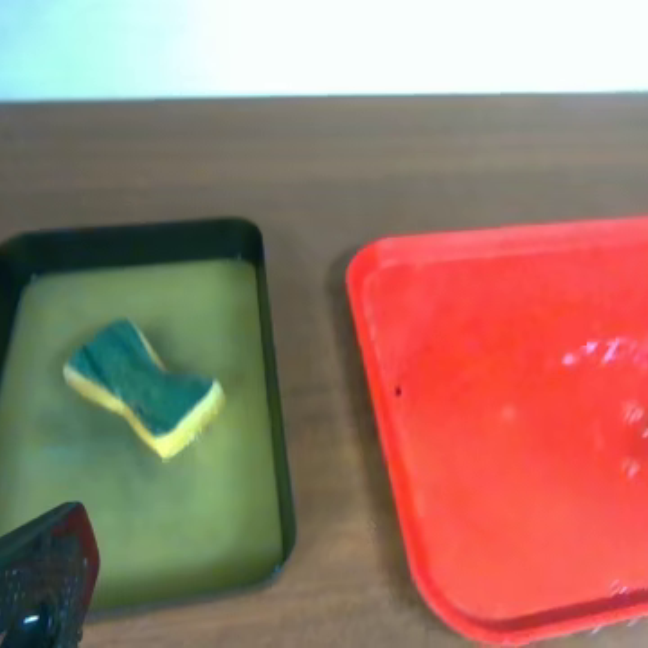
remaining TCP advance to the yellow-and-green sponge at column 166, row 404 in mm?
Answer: 221
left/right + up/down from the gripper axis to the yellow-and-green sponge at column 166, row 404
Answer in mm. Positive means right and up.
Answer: [-131, -123]
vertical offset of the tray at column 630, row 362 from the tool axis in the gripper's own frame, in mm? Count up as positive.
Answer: -145
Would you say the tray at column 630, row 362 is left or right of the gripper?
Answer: right
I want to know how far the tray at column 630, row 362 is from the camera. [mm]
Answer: 437
